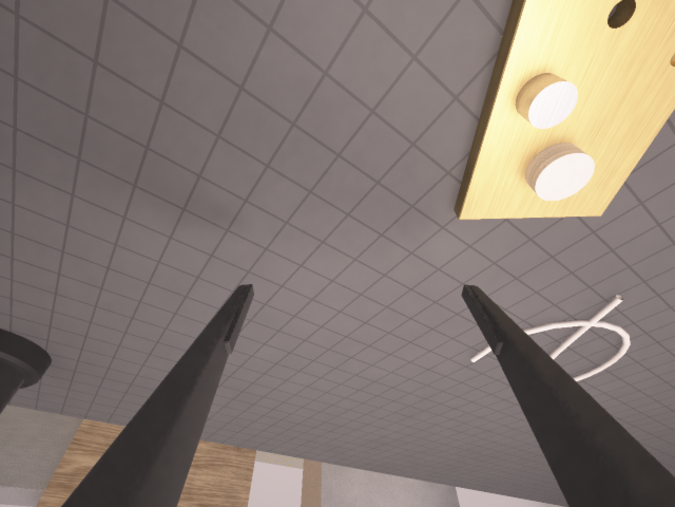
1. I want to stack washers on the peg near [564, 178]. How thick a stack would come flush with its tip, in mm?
11
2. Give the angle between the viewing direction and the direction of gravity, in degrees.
43
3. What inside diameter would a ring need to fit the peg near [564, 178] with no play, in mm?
25
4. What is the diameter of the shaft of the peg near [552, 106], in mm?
18
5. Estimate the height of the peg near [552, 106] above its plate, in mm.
13
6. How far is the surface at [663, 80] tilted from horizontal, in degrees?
0
